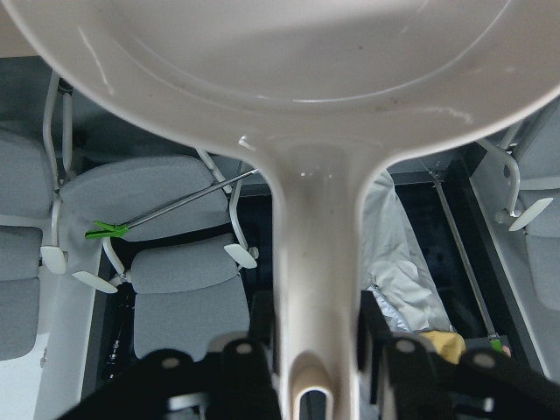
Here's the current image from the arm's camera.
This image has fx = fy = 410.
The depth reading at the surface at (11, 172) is 1298 mm.
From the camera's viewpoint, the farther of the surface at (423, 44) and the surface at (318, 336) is the surface at (423, 44).
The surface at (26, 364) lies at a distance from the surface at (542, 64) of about 1817 mm.
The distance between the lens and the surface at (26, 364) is 1492 mm.
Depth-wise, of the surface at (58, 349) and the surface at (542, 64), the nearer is the surface at (542, 64).
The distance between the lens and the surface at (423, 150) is 134 mm.
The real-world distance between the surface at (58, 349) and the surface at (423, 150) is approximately 1824 mm.
